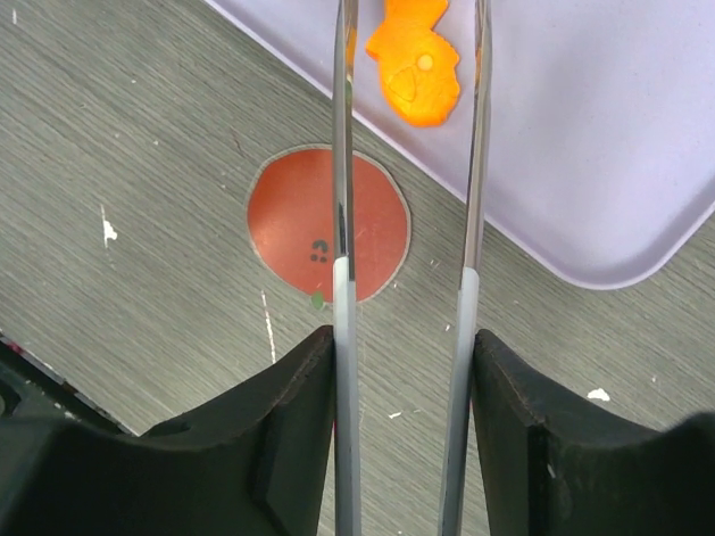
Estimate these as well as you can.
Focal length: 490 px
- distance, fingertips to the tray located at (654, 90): 163 millimetres.
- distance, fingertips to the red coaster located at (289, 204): 133 millimetres.
